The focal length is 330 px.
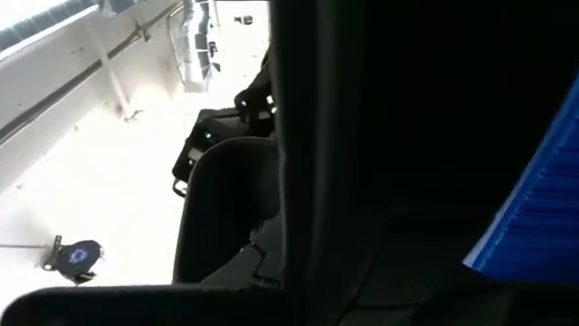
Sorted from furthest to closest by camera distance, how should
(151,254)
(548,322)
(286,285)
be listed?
(151,254) > (286,285) > (548,322)

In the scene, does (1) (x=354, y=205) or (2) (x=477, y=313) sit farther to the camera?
(1) (x=354, y=205)

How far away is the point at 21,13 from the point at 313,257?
2.17 m

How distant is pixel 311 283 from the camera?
2.53 inches

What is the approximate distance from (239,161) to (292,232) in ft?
0.47

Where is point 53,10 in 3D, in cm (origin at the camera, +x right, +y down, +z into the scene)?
(-126.3, -81.8, 175.0)

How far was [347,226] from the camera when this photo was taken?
0.206ft

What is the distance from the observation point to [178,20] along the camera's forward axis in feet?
10.12

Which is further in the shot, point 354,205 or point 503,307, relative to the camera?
point 354,205

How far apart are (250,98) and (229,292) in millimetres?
283

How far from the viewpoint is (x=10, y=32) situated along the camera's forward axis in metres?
1.56

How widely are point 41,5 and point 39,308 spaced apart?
7.350 feet

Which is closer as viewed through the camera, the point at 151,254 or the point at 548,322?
the point at 548,322

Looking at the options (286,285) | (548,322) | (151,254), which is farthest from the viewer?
(151,254)

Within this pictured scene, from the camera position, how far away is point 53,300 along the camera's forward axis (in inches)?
1.39

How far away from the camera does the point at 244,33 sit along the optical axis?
3.27m

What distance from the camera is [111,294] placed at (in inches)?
1.37

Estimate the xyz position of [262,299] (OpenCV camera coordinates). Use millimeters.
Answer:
(-3, 14, 34)

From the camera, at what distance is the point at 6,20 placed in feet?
5.08

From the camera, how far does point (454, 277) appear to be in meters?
0.06

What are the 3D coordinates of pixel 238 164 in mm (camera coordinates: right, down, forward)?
(-31, 1, 202)

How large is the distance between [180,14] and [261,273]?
3.51 m
